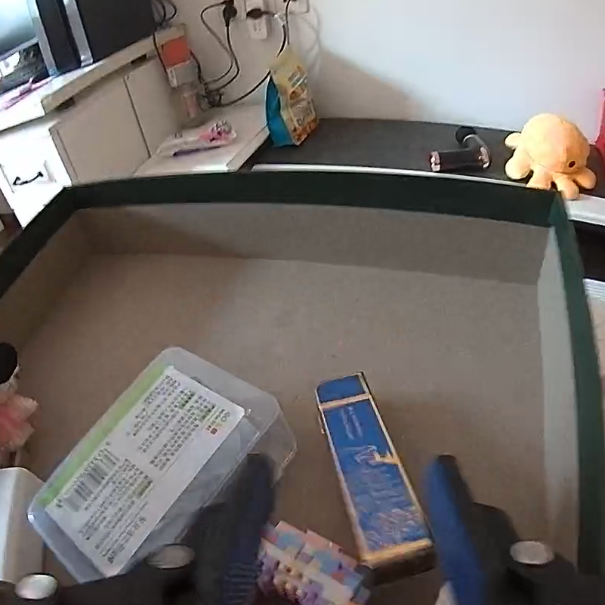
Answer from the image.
[request] Suppose someone pokes the printed label at (163, 454) so it slides left in the picture; does it go away from the centre or toward the centre of the frame?
[reply] Away from the centre.
[request] To get rid of the printed label at (163, 454) with a single half-width crop, which side should I cut away, left or right?
[reply] Left.
[request] Once the picture is rotated 180 degrees, which would have the smaller top-origin y pixel value, the printed label at (163, 454) or the yellow plush octopus at (547, 149)?
[reply] The printed label.
